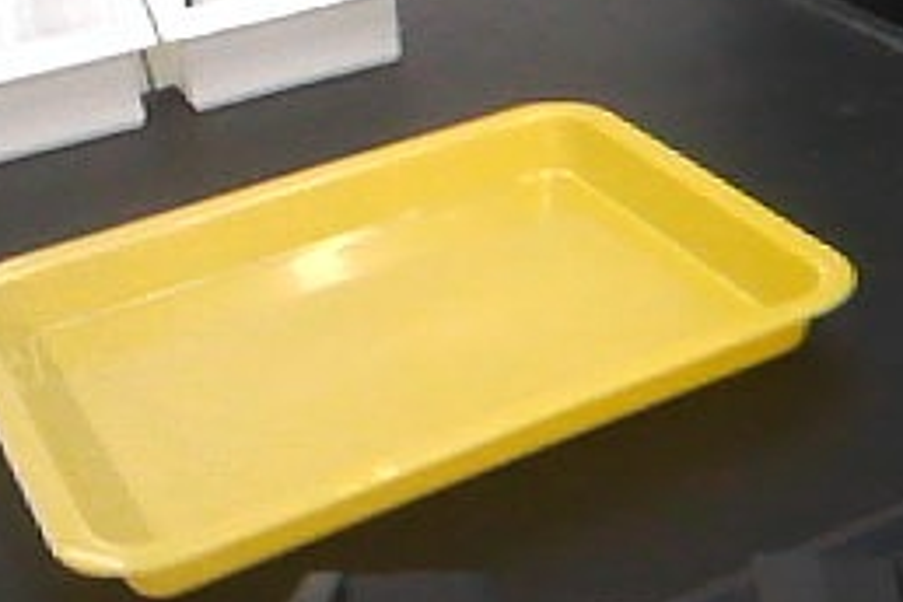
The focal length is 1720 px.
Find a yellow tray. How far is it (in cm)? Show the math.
Position in the image: (218, 379)
Edge pixels: (9, 459), (715, 178)
Apparent span = sqrt((715 - 9)^2 + (459 - 178)^2) = 760 px
True span ≈ 33.3 cm
Depth = focal length * true span / apparent span = 1720 * 33.3 / 760 = 75.4 cm
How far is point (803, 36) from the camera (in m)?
1.04
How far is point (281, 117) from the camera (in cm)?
99.9
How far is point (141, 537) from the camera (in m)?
0.64
